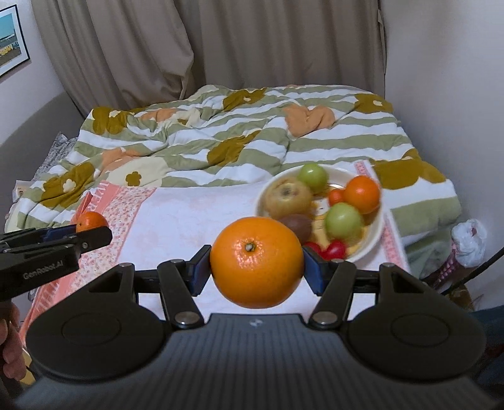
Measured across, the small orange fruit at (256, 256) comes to 5.0 centimetres.
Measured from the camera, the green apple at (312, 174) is 37.0 centimetres away.
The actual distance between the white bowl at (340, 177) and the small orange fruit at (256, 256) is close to 32.3 centimetres.
